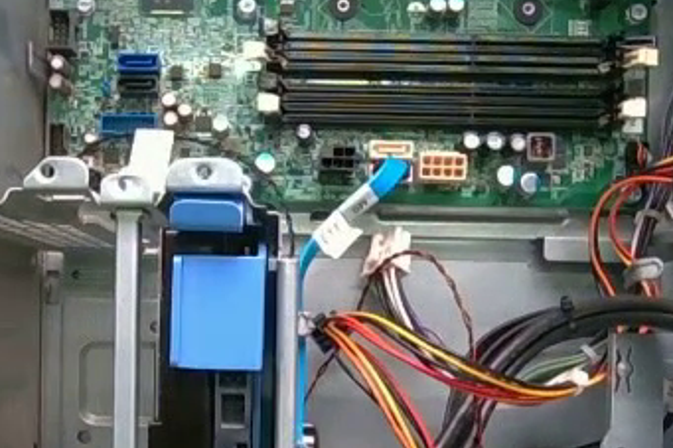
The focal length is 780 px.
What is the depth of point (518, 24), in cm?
31.6
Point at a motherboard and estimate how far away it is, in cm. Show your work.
Location: (312, 10)
Edge pixels: (50, 26), (650, 26)
Span in pixels = 650 - 50 = 600 px
Physical span ≈ 24.3 cm
Depth = focal length * physical span / span in pixels = 780 * 24.3 / 600 = 31.6 cm
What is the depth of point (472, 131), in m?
0.315
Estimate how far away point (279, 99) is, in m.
0.302
